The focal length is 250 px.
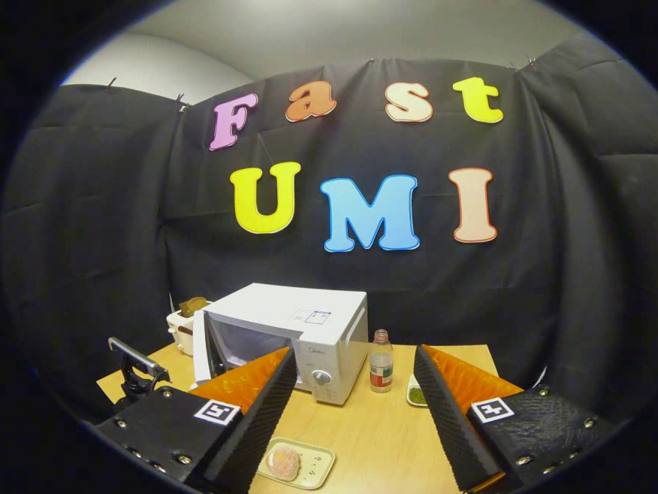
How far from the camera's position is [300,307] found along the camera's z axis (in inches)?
23.33

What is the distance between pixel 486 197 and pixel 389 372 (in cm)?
70.0

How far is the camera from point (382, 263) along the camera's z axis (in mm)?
822

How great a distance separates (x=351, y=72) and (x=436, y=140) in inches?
20.66

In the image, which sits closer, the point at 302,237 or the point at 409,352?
the point at 409,352

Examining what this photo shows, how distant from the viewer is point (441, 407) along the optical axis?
0.080 meters

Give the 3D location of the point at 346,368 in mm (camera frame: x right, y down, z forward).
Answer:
(33, 307, 478)

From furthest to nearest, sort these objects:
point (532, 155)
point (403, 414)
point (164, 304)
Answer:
point (164, 304) → point (532, 155) → point (403, 414)

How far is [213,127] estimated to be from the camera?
99.0cm

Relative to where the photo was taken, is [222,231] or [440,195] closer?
[440,195]

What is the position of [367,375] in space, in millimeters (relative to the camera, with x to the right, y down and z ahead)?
(99, 405, 577)

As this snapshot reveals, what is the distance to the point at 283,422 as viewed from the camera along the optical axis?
0.404 meters

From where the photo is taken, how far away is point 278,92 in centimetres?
89.4

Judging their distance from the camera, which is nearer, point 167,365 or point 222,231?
point 167,365

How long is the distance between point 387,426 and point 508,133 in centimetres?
112.2

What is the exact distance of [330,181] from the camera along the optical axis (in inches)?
33.71

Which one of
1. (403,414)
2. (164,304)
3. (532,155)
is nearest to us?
(403,414)

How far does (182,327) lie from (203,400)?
798mm

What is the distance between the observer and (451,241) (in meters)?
0.740

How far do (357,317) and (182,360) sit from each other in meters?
0.698

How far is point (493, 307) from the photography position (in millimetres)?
683

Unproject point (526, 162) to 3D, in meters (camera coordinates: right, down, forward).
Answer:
(0.713, -0.364, 0.615)

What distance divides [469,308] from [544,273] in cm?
33.2
